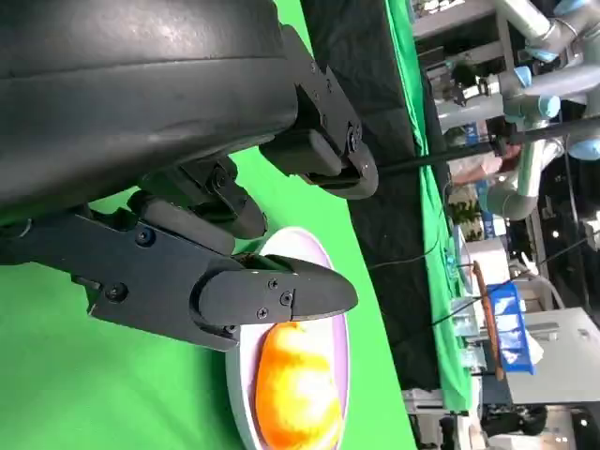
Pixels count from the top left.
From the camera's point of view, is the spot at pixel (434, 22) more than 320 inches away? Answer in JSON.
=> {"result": false}
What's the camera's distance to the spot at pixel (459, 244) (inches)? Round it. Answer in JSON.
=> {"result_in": 64}
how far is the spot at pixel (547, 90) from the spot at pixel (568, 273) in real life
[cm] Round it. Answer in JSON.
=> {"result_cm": 444}
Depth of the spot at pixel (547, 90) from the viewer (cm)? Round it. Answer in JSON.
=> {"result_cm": 141}
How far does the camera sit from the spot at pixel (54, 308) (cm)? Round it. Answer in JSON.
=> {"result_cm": 15}
